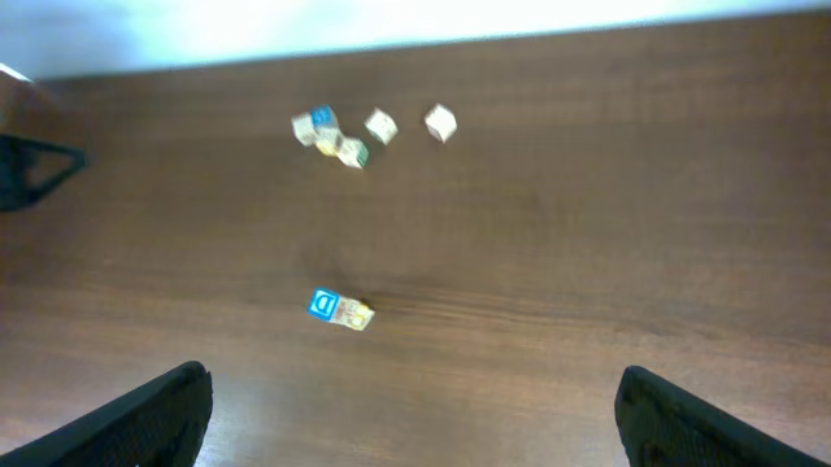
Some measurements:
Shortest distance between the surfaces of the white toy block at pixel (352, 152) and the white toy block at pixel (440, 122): 90 millimetres
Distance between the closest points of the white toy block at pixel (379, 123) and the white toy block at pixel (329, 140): 37 millimetres
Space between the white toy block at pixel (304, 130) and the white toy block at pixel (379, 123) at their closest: 81 millimetres
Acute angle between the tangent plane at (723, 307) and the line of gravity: 90 deg
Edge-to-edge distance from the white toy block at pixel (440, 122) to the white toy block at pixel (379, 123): 47 millimetres
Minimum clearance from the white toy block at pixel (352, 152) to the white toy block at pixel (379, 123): 21 millimetres
